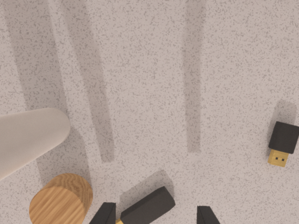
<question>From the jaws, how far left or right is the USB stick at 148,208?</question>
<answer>Left by 6 millimeters.</answer>
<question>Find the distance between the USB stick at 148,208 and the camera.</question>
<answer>Approximately 151 millimeters.</answer>
